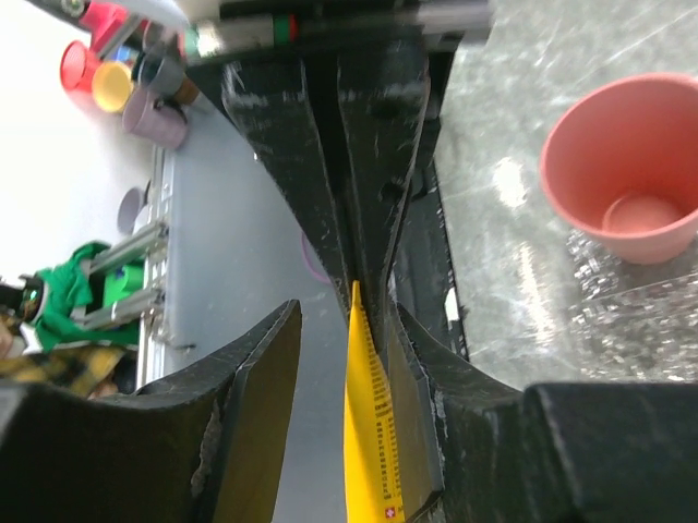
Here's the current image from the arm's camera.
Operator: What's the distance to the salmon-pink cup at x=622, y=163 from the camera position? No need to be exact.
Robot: 28 centimeters.
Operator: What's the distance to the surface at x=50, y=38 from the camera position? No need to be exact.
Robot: 211 centimeters.
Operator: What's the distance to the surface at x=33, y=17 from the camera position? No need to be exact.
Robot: 207 centimeters.
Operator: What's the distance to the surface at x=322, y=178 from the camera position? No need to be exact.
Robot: 13 centimeters.
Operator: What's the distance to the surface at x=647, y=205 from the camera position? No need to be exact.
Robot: 32 centimeters.
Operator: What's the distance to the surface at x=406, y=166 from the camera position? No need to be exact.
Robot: 13 centimeters.
